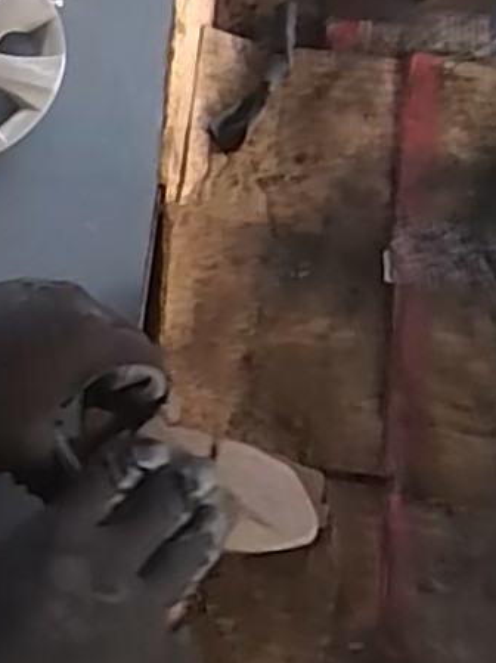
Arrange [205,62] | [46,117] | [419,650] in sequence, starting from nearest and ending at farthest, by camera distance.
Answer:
[419,650]
[205,62]
[46,117]

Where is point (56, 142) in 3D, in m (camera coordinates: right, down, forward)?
(-0.304, -0.301, 1.379)

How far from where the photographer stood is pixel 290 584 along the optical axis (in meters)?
0.50

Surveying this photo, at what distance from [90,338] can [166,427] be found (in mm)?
72

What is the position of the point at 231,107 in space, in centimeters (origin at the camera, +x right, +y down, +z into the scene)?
(-1.0, -14.0, 54.9)

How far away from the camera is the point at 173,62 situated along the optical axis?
507mm

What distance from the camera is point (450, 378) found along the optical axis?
53.5 centimetres

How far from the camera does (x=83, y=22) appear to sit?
149.4 cm

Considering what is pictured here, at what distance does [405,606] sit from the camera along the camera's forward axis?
0.50 metres

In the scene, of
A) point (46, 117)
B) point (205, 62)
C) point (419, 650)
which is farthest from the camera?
point (46, 117)

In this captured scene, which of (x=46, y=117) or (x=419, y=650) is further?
(x=46, y=117)

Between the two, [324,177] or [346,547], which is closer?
[346,547]

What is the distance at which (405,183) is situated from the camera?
55.9 cm

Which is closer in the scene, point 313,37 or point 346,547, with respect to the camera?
point 346,547

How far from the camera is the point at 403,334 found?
0.54 m

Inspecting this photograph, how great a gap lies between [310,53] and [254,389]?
0.22 m

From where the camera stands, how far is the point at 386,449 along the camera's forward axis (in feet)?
1.70

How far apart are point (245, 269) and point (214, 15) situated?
17.3cm

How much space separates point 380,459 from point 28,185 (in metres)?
1.01

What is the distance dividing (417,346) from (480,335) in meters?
0.04

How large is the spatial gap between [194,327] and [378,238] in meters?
0.12

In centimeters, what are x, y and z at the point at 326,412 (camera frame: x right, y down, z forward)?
(4.2, 4.3, 51.9)

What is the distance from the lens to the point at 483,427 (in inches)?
20.93
